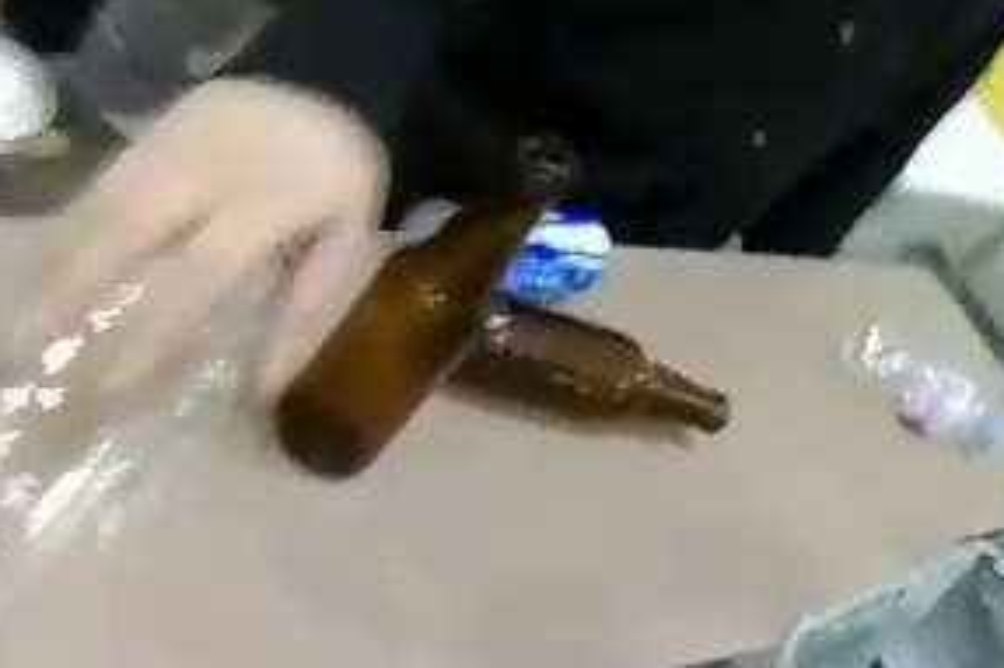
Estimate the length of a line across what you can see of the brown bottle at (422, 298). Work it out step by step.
Real span ≈ 4.9 cm
Endpoints: (384, 268), (474, 339)
Apparent span = √((474 − 384)² + (339 − 268)²) = 115 px
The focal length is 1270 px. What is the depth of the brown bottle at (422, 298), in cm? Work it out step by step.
Depth = focal length × real span / apparent span = 1270 × 4.9 / 115 = 54.1 cm
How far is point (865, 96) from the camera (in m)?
0.917
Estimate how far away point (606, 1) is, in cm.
83.6
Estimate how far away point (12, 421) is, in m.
0.473
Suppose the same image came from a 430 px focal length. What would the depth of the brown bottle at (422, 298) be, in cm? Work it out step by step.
Depth = focal length × real span / apparent span = 430 × 4.9 / 115 = 18.3 cm
